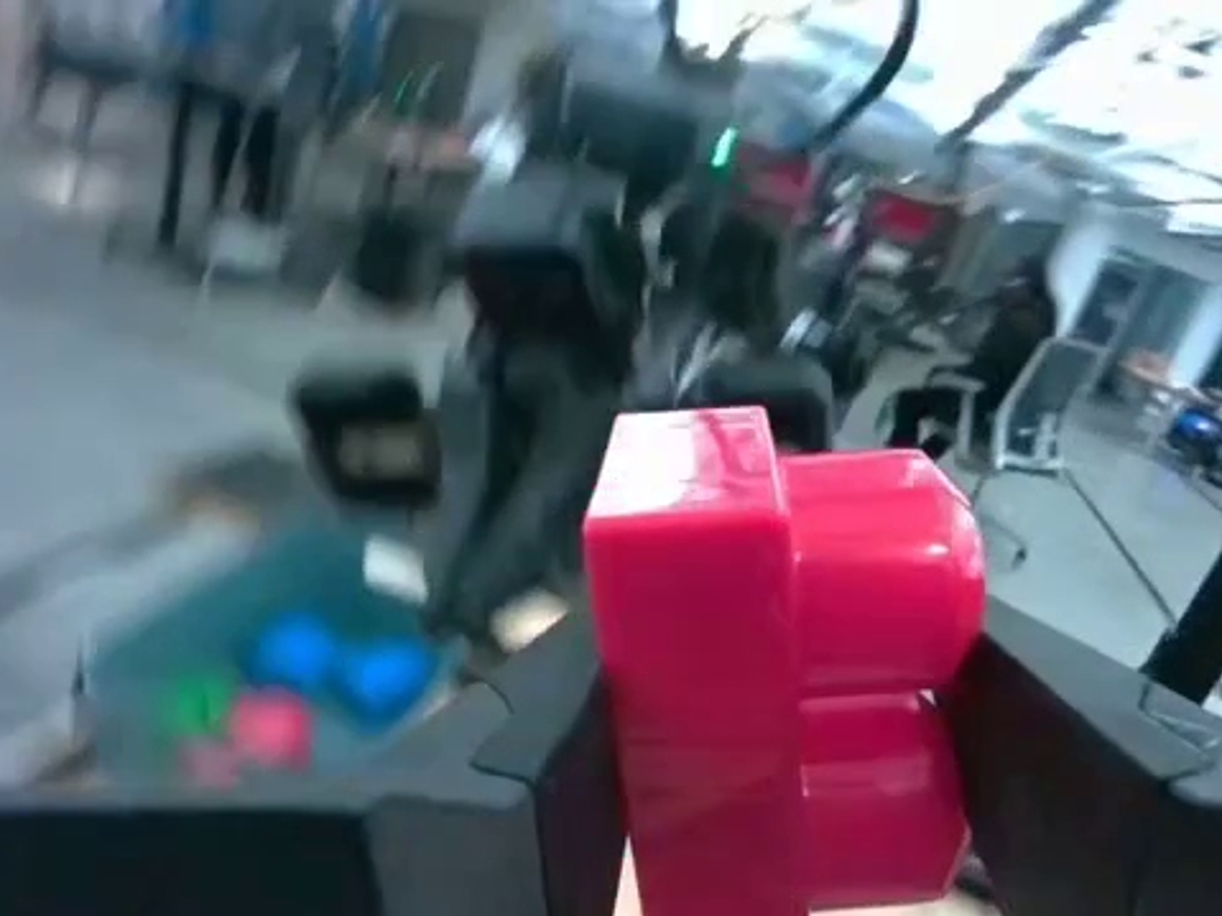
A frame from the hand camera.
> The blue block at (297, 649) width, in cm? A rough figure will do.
7 centimetres
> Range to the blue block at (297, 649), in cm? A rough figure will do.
68 centimetres
